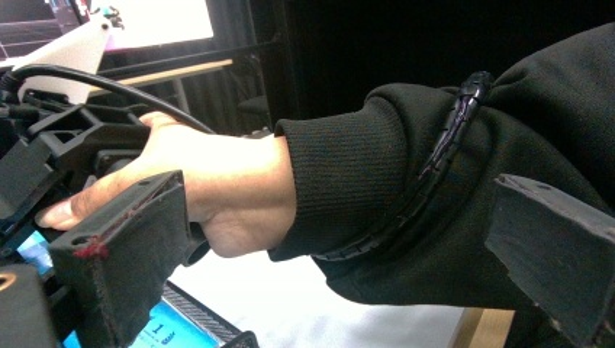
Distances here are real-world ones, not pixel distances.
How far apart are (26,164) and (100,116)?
0.045 m

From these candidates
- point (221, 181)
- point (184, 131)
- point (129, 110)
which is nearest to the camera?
point (221, 181)

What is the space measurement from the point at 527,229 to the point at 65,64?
0.870ft

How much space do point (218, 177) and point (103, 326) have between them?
0.094m

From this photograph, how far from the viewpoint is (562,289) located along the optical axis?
0.222 ft

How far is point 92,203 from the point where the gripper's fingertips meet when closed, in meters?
0.131

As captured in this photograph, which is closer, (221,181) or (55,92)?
(221,181)

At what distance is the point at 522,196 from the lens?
0.076m

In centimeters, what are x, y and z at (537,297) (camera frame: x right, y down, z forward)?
(5.5, 2.9, 7.4)

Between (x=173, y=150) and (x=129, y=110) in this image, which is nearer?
(x=173, y=150)

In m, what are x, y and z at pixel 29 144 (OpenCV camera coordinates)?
(-0.152, -0.017, 0.171)

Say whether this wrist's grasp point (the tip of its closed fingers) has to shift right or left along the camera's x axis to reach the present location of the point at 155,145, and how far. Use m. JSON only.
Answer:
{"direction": "left", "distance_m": 0.090}

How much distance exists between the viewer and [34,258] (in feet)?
0.668

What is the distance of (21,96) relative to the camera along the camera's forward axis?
7.52 inches

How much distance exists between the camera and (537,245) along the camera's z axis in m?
0.073

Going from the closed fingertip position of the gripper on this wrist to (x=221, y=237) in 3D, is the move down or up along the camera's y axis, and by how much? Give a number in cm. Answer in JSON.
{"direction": "down", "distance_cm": 2.5}

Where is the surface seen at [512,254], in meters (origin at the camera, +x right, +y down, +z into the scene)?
(0.053, 0.021, 0.081)

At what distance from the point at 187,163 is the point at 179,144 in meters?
0.017

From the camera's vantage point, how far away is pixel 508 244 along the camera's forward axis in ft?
0.270

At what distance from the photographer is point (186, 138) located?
16.7 cm

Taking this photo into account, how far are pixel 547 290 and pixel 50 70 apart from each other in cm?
24.4

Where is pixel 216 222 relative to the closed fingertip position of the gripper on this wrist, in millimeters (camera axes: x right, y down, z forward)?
(-56, 17, 46)

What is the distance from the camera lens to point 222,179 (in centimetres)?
14.9

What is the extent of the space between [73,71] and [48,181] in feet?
0.212

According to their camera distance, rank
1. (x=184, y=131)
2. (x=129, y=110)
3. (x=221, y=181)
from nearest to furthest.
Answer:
(x=221, y=181) → (x=184, y=131) → (x=129, y=110)

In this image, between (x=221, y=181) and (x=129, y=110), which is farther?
(x=129, y=110)

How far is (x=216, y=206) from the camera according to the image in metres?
0.154
